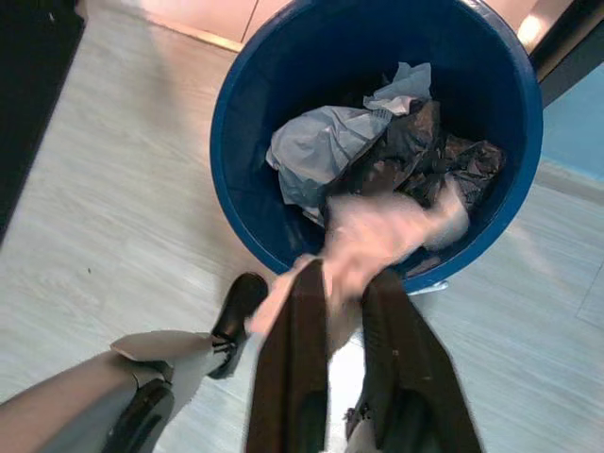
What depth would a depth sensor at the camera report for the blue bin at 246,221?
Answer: By my estimate, the blue bin at 246,221 is 0.363 m from the camera.
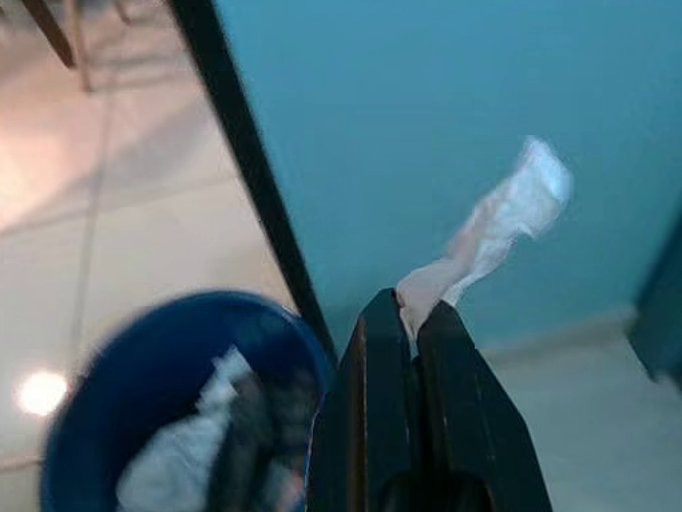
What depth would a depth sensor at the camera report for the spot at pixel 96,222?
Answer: By my estimate, the spot at pixel 96,222 is 1.084 m from the camera.
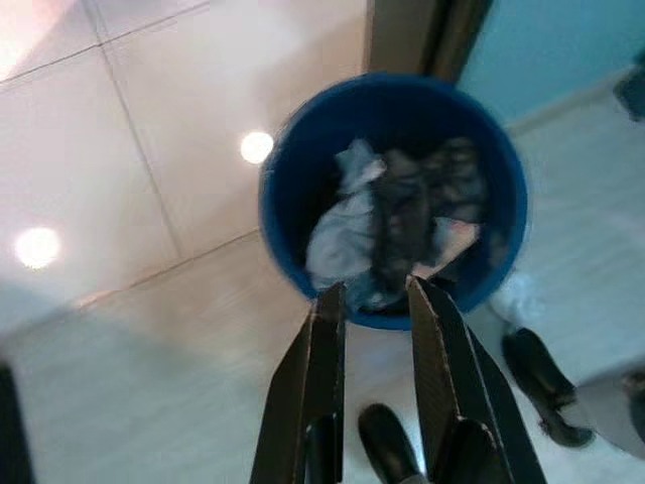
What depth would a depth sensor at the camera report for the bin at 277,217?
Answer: By my estimate, the bin at 277,217 is 0.455 m from the camera.
